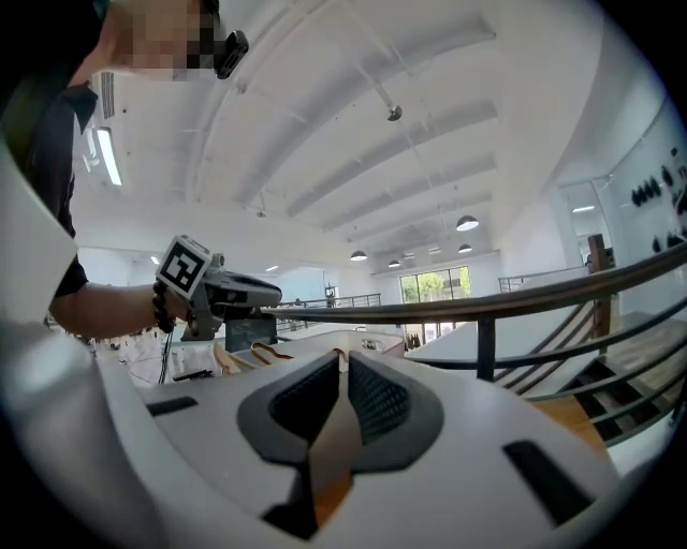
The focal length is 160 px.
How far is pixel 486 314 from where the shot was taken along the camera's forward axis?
403 millimetres

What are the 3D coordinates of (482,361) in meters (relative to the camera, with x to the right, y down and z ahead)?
(0.459, 0.308, 0.391)

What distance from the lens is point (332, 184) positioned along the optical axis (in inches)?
139.22

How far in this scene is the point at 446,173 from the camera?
315.6cm

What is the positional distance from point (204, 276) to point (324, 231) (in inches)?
211.24

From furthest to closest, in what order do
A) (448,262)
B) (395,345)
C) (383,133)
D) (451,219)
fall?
(448,262) > (451,219) > (383,133) > (395,345)

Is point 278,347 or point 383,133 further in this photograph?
point 383,133

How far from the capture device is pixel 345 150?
2657 millimetres

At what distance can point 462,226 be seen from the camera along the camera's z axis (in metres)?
2.995

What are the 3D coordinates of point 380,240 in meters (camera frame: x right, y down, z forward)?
(1.448, -1.138, 6.215)

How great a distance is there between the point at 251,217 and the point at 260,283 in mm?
4520

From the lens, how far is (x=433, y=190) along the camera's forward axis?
3550 mm

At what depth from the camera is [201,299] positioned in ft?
0.584

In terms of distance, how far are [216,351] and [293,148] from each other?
3020mm

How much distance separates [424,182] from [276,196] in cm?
379.3

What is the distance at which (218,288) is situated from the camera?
7.72 inches

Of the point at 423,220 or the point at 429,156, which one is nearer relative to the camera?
the point at 429,156

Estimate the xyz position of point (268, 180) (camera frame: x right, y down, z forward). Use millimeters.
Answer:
(-1517, -1799, 2843)

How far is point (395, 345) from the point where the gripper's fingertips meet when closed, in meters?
0.248

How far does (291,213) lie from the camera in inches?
175.53

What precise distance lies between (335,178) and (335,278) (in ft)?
11.176

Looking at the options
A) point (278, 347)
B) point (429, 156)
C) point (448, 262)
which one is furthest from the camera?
point (448, 262)

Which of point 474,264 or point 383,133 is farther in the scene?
point 474,264

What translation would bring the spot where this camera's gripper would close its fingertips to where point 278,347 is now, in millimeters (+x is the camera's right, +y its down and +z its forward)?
(-175, 167, 298)

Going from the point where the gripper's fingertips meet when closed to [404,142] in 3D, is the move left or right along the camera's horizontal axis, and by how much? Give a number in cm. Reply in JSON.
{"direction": "right", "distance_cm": 113.9}

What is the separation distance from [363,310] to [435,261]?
238.75 inches

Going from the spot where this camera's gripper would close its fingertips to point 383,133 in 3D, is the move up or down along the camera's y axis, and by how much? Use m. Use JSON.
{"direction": "up", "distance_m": 2.451}
